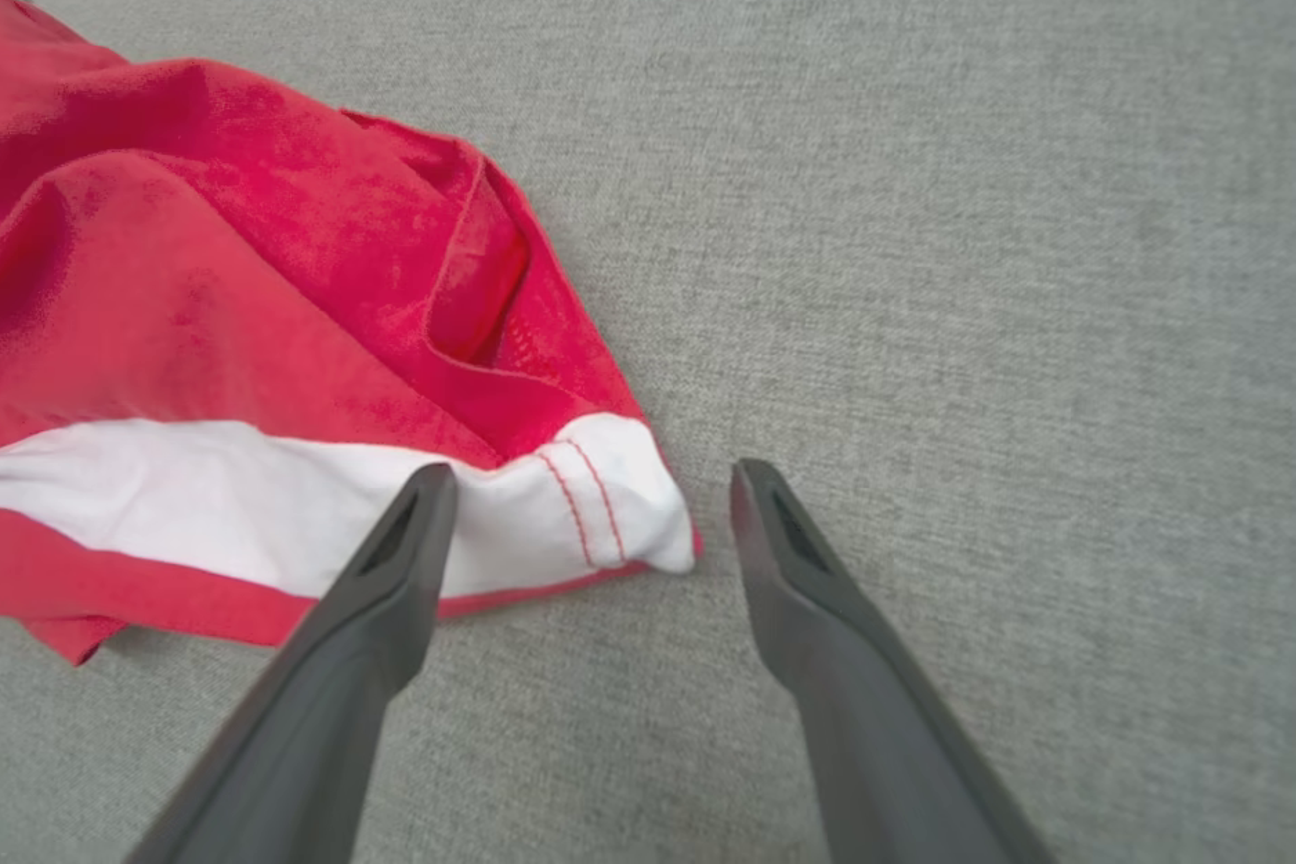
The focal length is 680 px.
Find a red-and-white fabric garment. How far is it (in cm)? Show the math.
Location: (126, 302)
Edges: (132, 622), (306, 98)
Apparent span = √((306 − 132)² + (622 − 98)²) = 552 px
Actual span ≈ 11.4 cm
Depth = focal length × actual span / apparent span = 680 × 11.4 / 552 = 14.0 cm
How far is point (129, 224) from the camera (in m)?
0.140
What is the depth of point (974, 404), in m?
0.110
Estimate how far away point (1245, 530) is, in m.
0.093
